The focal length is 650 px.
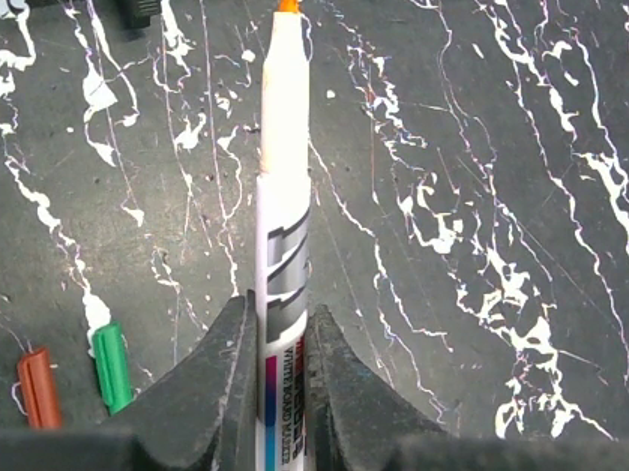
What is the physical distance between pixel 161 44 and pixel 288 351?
24.0 centimetres

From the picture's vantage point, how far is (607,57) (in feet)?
1.392

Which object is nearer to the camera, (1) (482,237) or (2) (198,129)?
(2) (198,129)

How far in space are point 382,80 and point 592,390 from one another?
0.222m

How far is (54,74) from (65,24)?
25mm

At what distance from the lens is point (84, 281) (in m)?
0.298

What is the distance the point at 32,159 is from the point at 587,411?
1.107 feet

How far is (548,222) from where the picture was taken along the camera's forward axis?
1.292 feet

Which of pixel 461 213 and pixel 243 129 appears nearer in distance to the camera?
pixel 243 129

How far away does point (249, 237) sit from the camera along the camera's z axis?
32.7 centimetres

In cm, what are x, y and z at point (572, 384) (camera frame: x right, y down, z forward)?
(15.2, 8.8, 38.8)

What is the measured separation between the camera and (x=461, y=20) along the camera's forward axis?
0.387 meters

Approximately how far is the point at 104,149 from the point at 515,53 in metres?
0.251

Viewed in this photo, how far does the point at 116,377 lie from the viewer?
287 millimetres

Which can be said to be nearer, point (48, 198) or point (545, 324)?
point (48, 198)

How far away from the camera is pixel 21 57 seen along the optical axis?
29.7cm

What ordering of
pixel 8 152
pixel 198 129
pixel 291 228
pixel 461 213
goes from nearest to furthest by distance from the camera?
1. pixel 291 228
2. pixel 8 152
3. pixel 198 129
4. pixel 461 213

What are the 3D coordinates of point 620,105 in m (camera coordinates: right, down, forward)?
(0.197, -0.084, 0.424)

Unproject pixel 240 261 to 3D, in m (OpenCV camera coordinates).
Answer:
(-0.037, 0.013, 0.325)

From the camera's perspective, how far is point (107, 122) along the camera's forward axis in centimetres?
30.8

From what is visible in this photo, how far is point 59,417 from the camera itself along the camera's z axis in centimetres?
28.2

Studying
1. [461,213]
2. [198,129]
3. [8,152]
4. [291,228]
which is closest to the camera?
[291,228]

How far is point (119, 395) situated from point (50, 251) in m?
0.073
